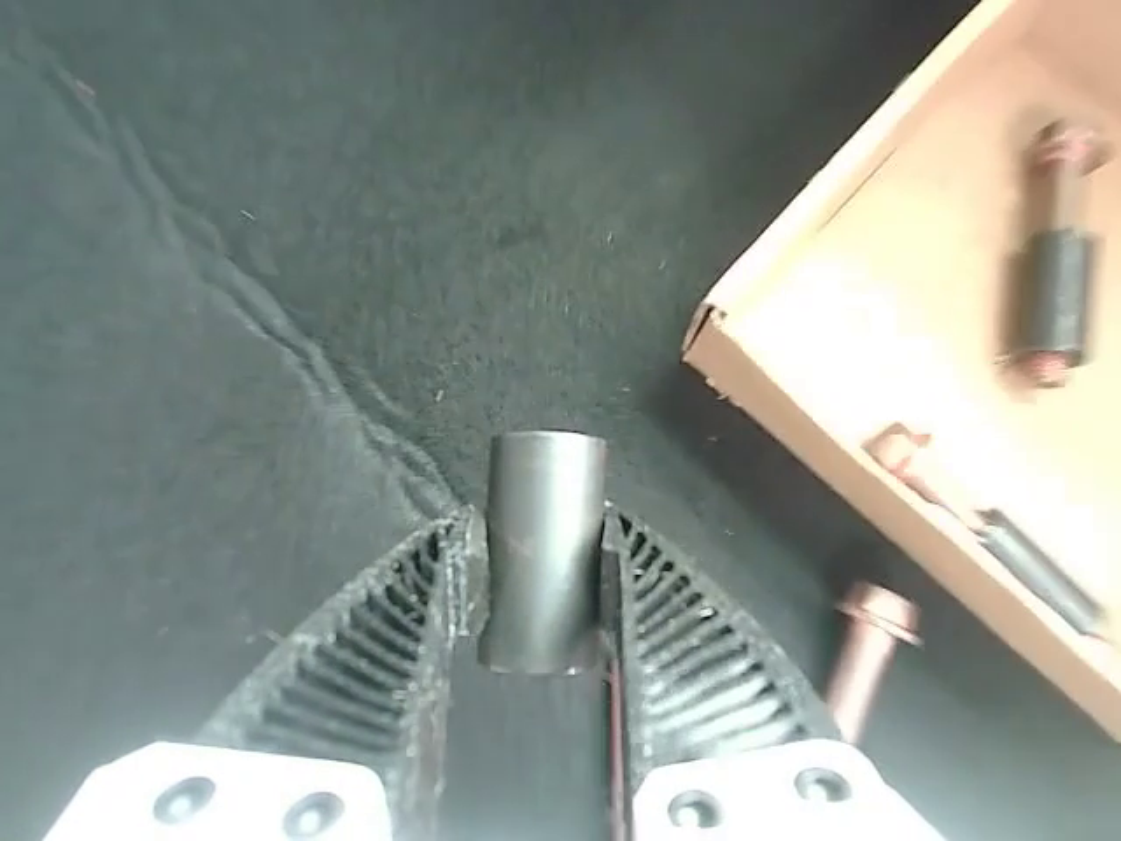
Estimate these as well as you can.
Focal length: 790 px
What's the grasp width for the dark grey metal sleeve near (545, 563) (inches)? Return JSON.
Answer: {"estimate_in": 0.7}
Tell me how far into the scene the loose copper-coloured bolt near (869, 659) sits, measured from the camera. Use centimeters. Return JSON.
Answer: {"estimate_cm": 21.1}
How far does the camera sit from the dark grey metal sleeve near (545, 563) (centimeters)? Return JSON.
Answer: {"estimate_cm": 12.5}
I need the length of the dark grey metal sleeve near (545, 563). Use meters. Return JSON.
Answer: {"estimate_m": 0.038}
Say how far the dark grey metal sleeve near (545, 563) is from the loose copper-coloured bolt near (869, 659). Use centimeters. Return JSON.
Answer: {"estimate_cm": 12.7}
